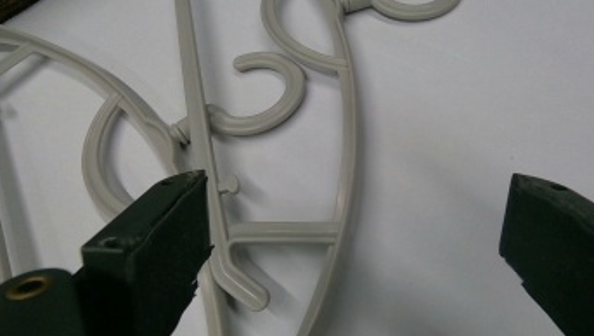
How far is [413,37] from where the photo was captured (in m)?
0.227

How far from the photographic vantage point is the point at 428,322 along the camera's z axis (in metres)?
0.146

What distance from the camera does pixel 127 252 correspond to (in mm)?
64

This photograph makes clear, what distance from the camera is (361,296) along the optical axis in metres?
0.157

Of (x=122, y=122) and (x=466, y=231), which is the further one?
(x=122, y=122)

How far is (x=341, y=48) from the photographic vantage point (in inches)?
9.08

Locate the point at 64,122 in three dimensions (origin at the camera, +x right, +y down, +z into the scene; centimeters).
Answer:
(-15.0, -3.0, 25.1)

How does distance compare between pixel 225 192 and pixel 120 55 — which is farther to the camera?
pixel 120 55

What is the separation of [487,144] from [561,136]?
1.38 inches

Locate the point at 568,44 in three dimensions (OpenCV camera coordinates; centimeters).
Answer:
(15.3, -7.0, 20.1)

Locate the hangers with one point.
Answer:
[37,51]

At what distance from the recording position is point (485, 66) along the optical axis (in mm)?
205

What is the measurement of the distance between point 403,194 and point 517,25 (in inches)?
5.24

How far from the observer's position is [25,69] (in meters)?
0.289

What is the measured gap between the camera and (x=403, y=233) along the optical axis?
16.7 cm

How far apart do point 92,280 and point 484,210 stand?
0.506ft

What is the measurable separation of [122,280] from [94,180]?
16.5 centimetres

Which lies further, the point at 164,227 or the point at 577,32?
the point at 577,32
